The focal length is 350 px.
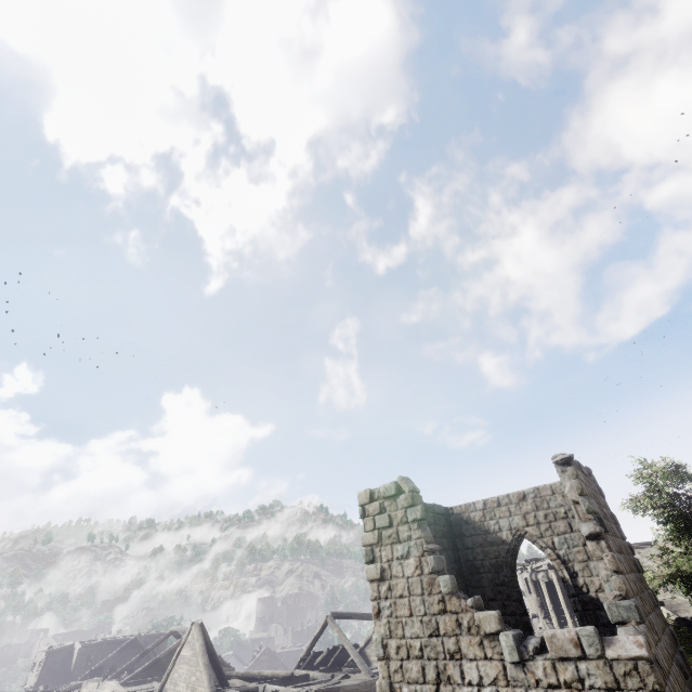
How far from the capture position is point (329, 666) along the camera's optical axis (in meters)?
26.1

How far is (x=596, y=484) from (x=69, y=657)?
53844 mm

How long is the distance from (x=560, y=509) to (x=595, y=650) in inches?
253

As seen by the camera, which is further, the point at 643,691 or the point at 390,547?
the point at 390,547

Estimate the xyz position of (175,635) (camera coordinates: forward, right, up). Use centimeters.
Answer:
(3125, -1537, -2642)

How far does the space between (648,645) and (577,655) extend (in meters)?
1.21

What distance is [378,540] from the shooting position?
402 inches

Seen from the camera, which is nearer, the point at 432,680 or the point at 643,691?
the point at 643,691

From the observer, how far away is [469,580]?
13.1 m

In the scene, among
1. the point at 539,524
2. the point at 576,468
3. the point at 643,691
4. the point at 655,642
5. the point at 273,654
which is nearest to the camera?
the point at 643,691

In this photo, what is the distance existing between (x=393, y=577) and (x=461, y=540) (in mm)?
5699

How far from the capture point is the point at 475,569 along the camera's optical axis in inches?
518

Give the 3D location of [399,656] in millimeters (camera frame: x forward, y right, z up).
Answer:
(8605, 1331, -7830)

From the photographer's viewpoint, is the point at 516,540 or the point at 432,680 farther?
the point at 516,540

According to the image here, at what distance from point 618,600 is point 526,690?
2.60 meters

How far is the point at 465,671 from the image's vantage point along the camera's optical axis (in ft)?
25.0

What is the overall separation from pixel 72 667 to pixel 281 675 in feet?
98.0

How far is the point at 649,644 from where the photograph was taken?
6.41 m

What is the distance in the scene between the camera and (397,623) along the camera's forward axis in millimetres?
8945

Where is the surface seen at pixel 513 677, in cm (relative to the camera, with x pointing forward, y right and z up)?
(708, 346, -687)

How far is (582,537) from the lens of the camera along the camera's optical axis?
454 inches

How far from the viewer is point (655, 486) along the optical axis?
40.7 feet

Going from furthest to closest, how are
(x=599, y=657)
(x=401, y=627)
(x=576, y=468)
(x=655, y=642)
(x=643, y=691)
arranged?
(x=576, y=468), (x=401, y=627), (x=655, y=642), (x=599, y=657), (x=643, y=691)
